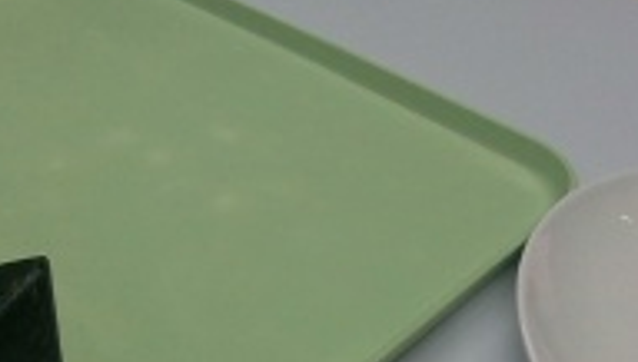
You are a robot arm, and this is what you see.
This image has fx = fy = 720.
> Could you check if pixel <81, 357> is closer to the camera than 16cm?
No.
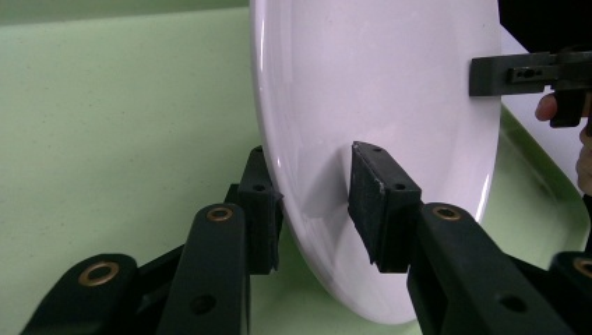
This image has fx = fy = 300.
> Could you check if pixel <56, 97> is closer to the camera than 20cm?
Yes.
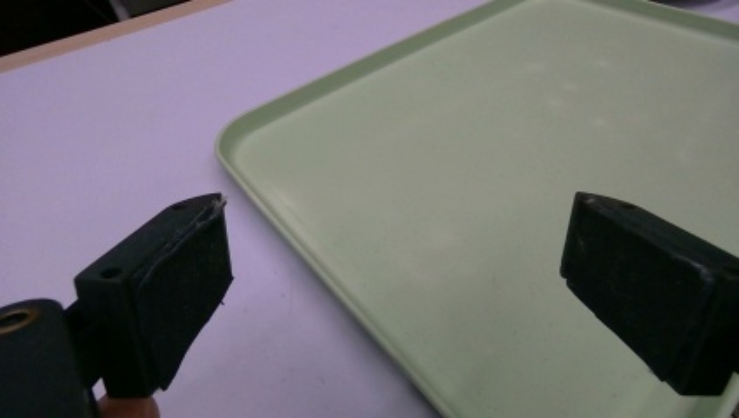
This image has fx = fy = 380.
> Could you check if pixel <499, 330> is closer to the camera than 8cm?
No.
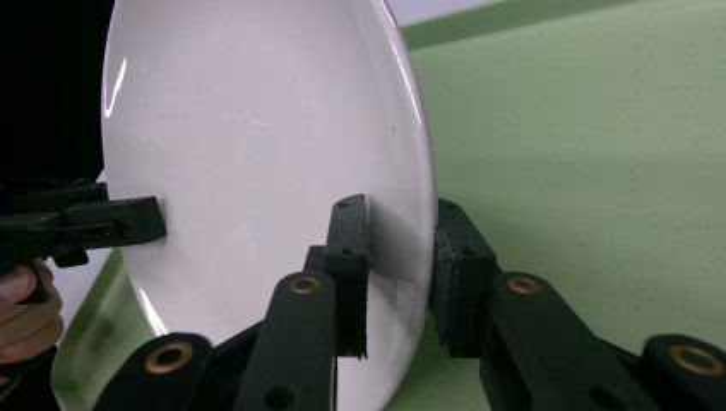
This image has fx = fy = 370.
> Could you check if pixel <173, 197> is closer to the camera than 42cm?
Yes.
